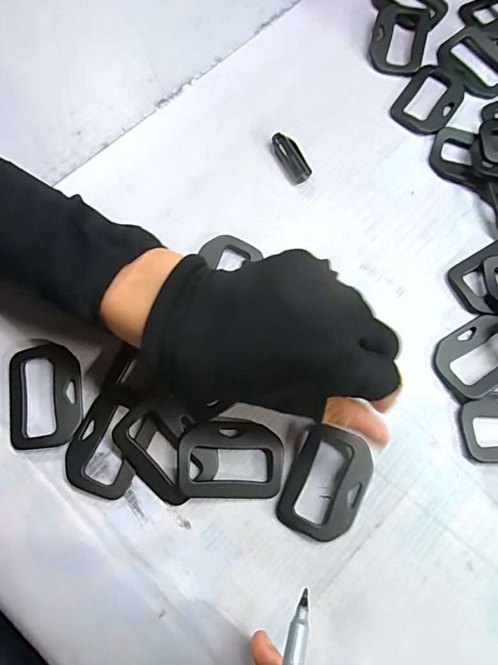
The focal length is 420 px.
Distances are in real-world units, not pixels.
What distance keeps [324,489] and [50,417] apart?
0.550 feet

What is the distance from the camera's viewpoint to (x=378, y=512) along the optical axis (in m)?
0.239

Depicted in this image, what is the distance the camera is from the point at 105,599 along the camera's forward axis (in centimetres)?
22.6

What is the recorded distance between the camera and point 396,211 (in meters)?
0.295

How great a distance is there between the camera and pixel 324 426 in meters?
0.247

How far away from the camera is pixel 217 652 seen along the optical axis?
0.722 ft

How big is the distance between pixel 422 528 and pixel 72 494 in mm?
201

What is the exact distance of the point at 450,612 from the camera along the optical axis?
22.7cm

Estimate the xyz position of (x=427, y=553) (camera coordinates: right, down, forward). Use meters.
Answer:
(0.101, 0.124, 0.235)

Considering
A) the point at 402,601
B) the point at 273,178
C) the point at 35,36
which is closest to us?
the point at 402,601

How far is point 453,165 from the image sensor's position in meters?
0.309

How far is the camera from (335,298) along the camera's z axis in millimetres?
187

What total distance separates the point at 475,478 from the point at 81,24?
1.436 feet

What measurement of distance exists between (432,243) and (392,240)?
2.8 cm

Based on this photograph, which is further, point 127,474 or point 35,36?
point 35,36

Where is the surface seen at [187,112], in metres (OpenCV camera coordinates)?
(-0.046, -0.164, 0.312)

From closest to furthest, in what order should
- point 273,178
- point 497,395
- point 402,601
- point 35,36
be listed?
point 402,601 → point 497,395 → point 273,178 → point 35,36

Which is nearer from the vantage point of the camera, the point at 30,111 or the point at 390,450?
the point at 390,450

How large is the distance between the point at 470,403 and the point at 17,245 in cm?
27.1

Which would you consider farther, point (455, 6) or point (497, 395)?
point (455, 6)

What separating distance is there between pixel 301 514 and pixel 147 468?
0.301ft

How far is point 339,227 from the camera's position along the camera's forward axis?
0.951 feet

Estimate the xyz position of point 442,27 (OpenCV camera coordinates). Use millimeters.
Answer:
(161, -254, 346)
